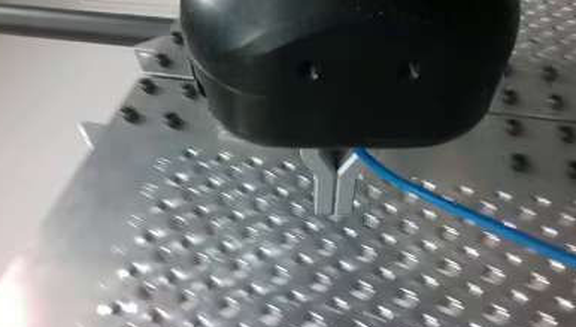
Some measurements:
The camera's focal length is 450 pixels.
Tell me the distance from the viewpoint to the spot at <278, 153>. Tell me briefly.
It's 27.5 centimeters away.
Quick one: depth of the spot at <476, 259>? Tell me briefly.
Around 22.0 centimeters.
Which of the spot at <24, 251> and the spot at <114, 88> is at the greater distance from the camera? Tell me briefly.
The spot at <114, 88> is farther.
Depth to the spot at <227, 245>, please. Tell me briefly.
It's about 23.2 centimeters away.
